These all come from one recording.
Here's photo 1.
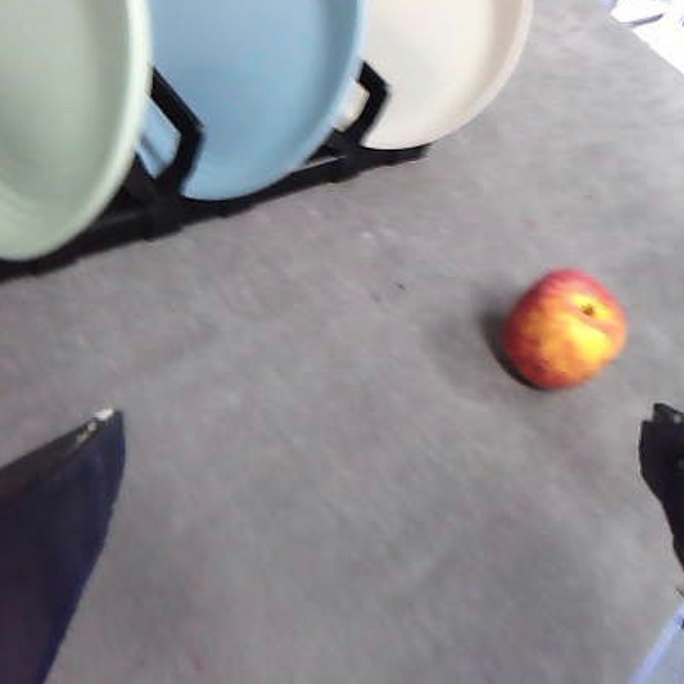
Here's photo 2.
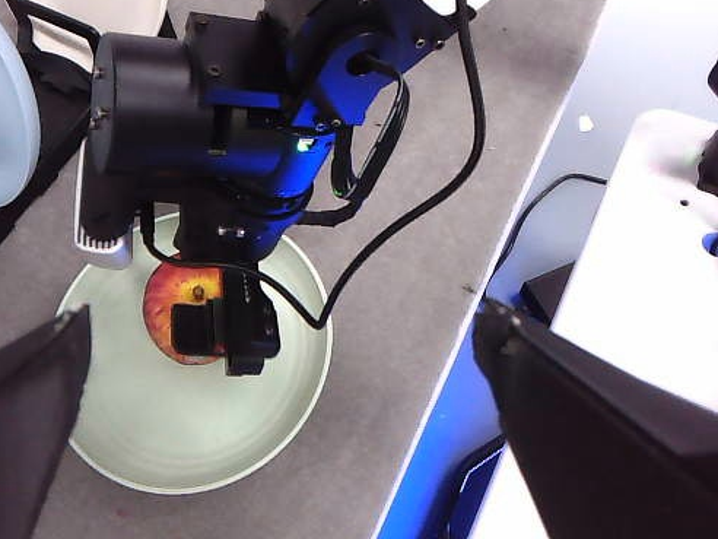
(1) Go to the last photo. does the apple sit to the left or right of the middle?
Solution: left
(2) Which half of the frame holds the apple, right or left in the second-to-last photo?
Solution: right
